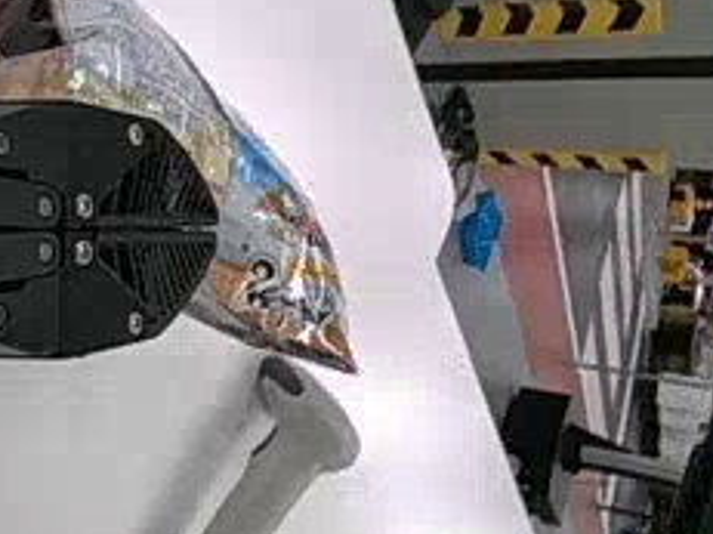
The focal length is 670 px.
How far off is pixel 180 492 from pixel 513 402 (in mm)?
3385

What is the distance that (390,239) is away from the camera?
64.9cm

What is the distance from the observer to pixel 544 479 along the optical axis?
3380 mm

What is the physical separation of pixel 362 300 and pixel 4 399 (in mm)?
329

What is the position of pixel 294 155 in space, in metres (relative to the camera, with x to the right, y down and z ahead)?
(-0.045, -0.084, 0.505)

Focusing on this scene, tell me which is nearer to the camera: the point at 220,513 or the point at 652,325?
the point at 220,513

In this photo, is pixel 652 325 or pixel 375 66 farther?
pixel 652 325

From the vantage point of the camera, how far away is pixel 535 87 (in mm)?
2493

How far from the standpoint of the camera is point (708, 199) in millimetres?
11358

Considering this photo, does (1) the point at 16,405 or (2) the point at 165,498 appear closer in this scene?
(1) the point at 16,405

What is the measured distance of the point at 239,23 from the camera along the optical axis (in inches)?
17.16

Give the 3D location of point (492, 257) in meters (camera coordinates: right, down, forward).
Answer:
(0.649, -0.046, 3.135)

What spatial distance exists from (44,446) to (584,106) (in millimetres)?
2438

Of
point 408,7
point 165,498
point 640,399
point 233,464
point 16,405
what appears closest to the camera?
point 16,405

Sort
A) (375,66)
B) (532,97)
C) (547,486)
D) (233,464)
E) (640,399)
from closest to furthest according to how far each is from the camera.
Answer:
(233,464) → (375,66) → (532,97) → (547,486) → (640,399)

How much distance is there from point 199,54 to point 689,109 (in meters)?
2.31

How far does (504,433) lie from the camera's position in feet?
11.59

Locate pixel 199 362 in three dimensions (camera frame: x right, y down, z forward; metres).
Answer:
(-0.099, 0.061, 0.446)

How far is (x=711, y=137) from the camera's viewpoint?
2.31 m

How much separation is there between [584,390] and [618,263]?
1.54 metres

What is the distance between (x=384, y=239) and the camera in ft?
2.11

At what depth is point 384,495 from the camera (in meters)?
0.81

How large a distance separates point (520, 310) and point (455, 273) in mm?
1176
